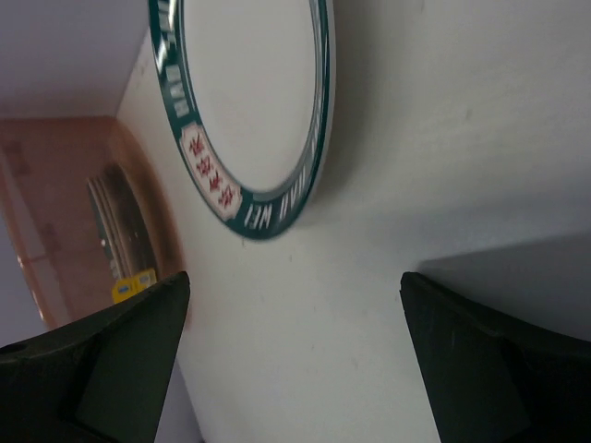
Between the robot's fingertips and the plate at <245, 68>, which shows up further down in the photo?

the robot's fingertips

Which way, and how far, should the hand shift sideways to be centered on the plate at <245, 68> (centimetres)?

left: 3

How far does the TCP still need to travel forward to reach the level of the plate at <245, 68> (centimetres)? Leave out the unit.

11

